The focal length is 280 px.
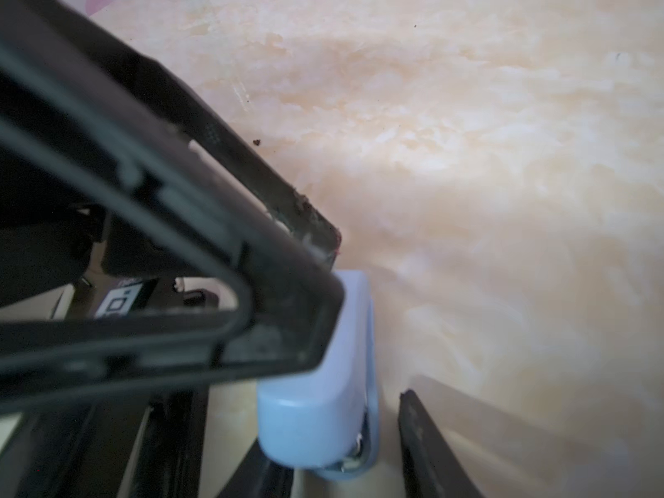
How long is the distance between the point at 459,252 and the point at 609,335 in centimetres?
5.7

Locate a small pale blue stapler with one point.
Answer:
(317,388)

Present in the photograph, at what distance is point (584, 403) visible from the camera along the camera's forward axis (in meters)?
0.086

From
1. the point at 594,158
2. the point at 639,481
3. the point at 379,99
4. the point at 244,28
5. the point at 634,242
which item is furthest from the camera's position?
the point at 244,28

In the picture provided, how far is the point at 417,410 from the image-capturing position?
80 millimetres

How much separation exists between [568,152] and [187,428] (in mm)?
202

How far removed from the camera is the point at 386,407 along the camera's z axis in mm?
99

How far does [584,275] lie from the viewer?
104 mm

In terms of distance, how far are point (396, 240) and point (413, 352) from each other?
0.049m

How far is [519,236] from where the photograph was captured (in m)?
0.118

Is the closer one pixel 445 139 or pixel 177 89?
pixel 177 89

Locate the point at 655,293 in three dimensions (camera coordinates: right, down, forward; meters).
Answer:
(0.119, 0.015, 0.095)

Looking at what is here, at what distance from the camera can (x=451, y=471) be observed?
0.060 meters

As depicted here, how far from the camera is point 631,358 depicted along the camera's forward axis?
0.088 m

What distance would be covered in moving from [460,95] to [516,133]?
0.144 feet

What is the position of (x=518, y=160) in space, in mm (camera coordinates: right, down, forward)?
(96, -42, 137)

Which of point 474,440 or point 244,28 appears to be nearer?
point 474,440

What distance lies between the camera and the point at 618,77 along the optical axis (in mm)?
149
